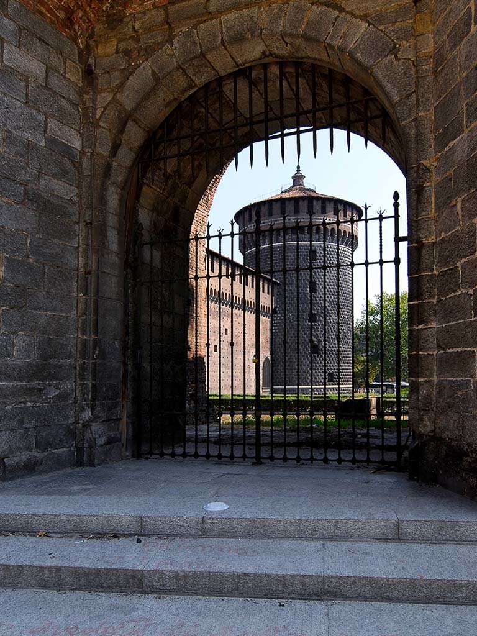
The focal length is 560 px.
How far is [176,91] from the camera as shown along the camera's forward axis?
6.21 meters

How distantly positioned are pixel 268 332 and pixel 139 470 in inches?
1188

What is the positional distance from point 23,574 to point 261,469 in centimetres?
277

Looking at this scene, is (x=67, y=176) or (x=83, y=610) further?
(x=67, y=176)

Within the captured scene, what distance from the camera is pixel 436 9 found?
4836 mm

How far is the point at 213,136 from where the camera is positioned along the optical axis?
7344mm

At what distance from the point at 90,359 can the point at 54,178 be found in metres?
1.91

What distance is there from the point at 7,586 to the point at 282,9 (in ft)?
17.6

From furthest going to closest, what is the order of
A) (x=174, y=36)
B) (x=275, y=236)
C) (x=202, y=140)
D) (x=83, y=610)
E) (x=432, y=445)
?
(x=275, y=236), (x=202, y=140), (x=174, y=36), (x=432, y=445), (x=83, y=610)

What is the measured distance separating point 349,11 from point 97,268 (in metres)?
3.54

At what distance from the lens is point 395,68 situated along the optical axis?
501cm

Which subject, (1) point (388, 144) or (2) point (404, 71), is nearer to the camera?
(2) point (404, 71)

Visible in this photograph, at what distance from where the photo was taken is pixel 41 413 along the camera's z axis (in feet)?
18.1

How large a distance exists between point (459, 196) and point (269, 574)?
121 inches

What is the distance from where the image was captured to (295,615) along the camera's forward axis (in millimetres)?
2879

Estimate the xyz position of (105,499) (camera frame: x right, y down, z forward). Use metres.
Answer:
(-1.01, 1.39, 4.32)

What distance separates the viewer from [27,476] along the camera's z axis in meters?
5.30

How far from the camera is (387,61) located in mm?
5031

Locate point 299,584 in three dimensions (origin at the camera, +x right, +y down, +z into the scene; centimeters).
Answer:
(33, 145, 308)

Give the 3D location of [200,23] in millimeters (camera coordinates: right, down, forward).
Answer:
(-388, -3047, 5832)

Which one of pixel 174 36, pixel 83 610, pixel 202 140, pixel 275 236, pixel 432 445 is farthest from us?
pixel 275 236

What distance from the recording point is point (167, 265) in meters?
7.28

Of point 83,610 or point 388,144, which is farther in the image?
point 388,144
